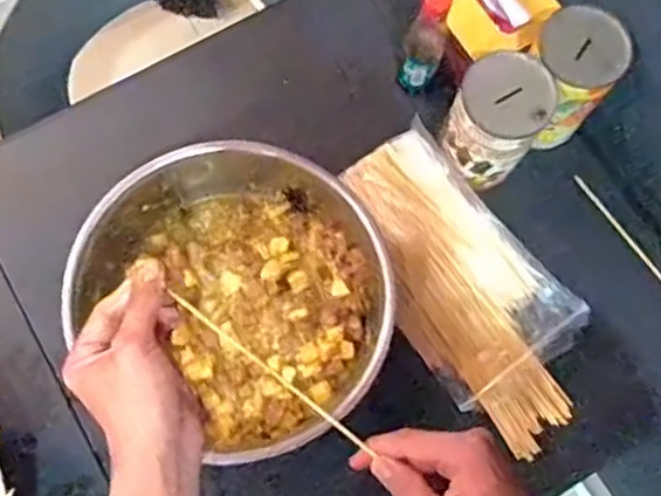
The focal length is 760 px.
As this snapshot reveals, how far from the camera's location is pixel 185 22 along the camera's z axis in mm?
1618

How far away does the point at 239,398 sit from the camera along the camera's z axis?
699mm

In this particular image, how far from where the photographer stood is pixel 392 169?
785mm

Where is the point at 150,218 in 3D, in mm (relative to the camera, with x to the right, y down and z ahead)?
(-177, -29, 742)

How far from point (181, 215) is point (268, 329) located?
142 millimetres

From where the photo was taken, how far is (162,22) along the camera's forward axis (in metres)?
1.624

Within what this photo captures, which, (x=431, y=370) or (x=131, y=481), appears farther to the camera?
(x=431, y=370)

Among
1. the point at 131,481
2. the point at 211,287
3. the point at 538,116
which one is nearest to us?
the point at 131,481

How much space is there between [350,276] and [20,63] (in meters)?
0.451

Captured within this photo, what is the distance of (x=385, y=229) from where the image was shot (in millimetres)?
768

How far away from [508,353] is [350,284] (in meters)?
0.167

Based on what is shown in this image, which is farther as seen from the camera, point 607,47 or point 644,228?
point 644,228

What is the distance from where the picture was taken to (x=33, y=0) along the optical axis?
2.760ft

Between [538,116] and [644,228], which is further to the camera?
[644,228]

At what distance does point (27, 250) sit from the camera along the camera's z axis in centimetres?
77.2

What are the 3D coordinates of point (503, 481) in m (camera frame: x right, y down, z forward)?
(0.102, 0.137, 0.452)

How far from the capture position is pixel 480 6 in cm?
74.6

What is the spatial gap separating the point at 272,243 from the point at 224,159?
0.315 feet

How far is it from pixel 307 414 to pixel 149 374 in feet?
0.949

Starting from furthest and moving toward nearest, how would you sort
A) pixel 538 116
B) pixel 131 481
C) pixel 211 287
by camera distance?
pixel 211 287 > pixel 538 116 > pixel 131 481

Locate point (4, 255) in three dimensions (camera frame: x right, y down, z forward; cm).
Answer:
(-33.0, 0.8, 76.1)

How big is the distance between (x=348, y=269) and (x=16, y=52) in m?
0.452

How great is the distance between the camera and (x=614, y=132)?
0.804 m
